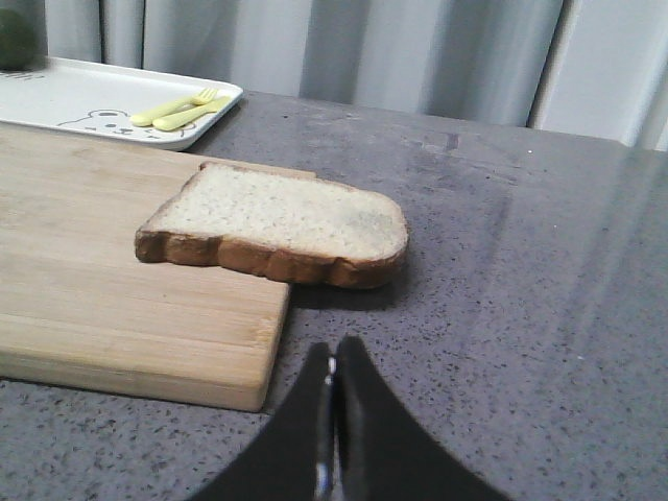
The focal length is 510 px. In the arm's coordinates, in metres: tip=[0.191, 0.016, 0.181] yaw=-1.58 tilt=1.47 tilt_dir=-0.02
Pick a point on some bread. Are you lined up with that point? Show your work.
Bread: at (277, 223)
Going straight down, the gripper lands: below the picture
Offset right in the picture ≈ -0.030 m
Offset up in the picture ≈ 0.163 m
Picture right, in the arm's axes = (cos(yaw), sin(yaw)) = (cos(-1.58), sin(-1.58)) = (-0.009, -1.000)
Picture up, in the arm's axes = (-sin(yaw), cos(yaw)) = (1.000, -0.009)
Move = offset right × picture right + offset up × picture up = -0.030 × (-0.009, -1.000) + 0.163 × (1.000, -0.009) = (0.163, 0.029) m
New position = tip + move = (0.191, 0.016) + (0.163, 0.029) = (0.354, 0.045) m
Length of the move = √(0.163² + 0.029²) = 0.166 m
Lined up (within 0.02 m)? 0.166 ≥ 0.02, so no
